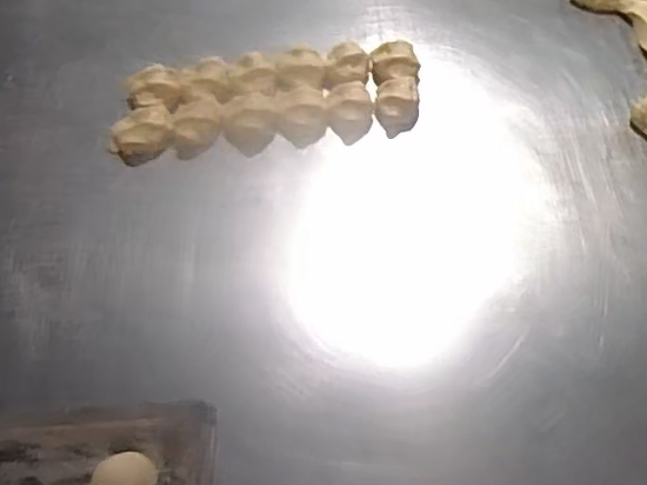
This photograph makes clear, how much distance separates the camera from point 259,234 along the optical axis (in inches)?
30.77

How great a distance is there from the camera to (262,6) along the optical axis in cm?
100.4

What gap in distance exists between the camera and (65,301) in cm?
74.8

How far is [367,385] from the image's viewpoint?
0.679 meters

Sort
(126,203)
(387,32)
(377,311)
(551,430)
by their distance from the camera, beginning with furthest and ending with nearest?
(387,32)
(126,203)
(377,311)
(551,430)

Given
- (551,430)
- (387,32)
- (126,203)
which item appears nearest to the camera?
(551,430)

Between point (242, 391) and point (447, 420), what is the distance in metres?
0.192

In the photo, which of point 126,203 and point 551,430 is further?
point 126,203

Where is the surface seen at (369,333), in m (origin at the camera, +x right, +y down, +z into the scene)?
(0.049, 0.091, 0.714)

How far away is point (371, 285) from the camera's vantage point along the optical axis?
74.8 cm

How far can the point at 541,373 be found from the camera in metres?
0.665

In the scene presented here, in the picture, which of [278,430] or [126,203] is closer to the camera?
[278,430]

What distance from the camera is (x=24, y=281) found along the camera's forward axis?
76.7 centimetres

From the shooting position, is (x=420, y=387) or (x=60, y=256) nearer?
(x=420, y=387)

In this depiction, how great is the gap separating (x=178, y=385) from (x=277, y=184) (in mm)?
249

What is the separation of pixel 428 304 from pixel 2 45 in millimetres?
656

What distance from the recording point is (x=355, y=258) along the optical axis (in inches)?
30.24

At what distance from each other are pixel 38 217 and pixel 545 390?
1.843ft

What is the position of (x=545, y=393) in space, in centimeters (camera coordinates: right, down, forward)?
(20.9, 14.2, 65.3)

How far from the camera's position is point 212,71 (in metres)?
0.891

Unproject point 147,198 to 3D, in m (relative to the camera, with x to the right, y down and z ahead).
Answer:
(-0.191, -0.050, 0.813)

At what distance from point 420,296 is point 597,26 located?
470 millimetres

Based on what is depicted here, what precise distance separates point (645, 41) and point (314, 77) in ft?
1.410
